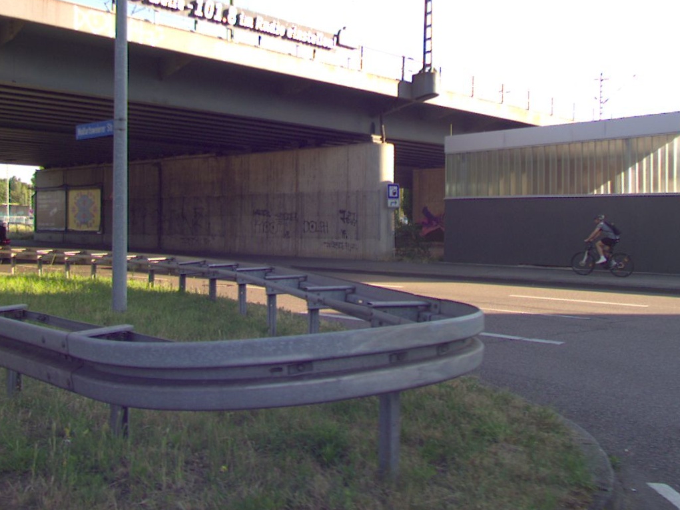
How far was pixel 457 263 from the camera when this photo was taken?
25710 mm

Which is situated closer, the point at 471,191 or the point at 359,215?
the point at 471,191

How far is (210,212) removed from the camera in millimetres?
33024

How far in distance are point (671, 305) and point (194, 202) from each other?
24.1 m

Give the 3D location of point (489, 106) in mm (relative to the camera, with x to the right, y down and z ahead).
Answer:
(6763, -6567, 30394)

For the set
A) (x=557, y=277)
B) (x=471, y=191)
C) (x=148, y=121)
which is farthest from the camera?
(x=471, y=191)

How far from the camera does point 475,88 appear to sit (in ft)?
97.4

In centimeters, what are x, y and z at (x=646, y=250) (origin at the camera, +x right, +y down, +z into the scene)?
(965, -15, 2180)

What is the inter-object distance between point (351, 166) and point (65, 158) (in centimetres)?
1815

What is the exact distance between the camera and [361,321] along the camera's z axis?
10.9 meters

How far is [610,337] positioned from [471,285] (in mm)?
9517

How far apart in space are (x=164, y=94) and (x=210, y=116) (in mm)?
2640

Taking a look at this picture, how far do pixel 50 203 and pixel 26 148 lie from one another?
11042mm

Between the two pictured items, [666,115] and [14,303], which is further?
[666,115]

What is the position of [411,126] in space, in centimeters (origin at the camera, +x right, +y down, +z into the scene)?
(320, -563, 2991)

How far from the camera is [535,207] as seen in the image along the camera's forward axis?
2388 centimetres

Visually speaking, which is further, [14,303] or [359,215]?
[359,215]

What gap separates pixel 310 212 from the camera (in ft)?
95.7

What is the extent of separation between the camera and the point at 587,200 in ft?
74.9

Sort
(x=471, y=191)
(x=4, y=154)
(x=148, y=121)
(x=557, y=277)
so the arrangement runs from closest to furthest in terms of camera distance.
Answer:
(x=557, y=277), (x=148, y=121), (x=471, y=191), (x=4, y=154)

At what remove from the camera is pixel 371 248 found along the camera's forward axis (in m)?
27.4

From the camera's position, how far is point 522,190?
2413 centimetres

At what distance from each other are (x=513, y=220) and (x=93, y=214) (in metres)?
25.6
